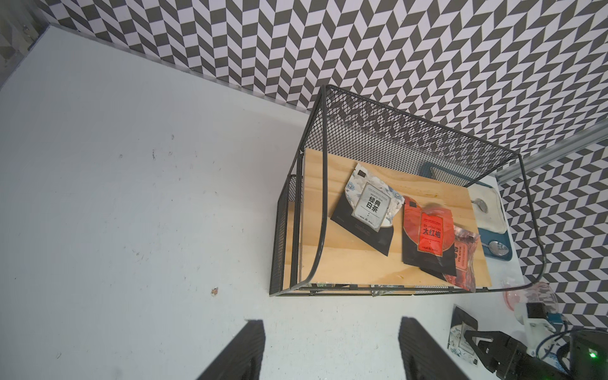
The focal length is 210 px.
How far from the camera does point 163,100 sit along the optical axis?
388 mm

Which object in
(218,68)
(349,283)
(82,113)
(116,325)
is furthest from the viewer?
(218,68)

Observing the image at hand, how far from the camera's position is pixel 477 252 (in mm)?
323

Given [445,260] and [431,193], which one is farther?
[431,193]

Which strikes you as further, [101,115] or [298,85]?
[298,85]

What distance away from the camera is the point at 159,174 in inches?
13.60

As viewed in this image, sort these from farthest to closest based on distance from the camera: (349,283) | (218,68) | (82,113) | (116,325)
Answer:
(218,68) > (82,113) > (116,325) > (349,283)

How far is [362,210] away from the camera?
10.49 inches

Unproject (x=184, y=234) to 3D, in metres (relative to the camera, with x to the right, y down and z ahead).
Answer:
(-0.207, 0.051, 0.330)

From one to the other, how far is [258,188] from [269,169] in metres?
0.046

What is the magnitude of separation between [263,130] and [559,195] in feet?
2.783

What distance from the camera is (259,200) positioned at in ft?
1.293

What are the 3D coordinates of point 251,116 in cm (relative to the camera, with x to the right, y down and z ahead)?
(-13.5, -16.3, 44.1)

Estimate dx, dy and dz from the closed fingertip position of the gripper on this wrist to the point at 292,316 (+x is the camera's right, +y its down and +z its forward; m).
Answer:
(-0.041, 0.130, 0.256)

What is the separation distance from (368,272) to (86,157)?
433 millimetres

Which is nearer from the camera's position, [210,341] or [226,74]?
[210,341]

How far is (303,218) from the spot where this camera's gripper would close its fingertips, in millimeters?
152

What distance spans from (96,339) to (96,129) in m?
0.286

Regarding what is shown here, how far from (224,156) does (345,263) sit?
0.295 m

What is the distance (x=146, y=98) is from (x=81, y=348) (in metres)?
0.357

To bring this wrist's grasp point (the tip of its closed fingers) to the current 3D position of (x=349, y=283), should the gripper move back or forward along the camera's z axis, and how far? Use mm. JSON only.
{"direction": "forward", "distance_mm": 140}

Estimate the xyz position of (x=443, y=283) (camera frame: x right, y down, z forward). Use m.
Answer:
(0.166, 0.104, 0.282)

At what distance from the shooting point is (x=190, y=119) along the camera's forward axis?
39.4 centimetres

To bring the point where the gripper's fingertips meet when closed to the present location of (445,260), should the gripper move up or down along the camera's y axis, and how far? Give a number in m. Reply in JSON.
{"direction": "down", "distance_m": 0.026}

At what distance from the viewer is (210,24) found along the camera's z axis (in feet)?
1.209

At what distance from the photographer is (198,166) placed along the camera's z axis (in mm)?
373

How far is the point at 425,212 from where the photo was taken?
29.8cm
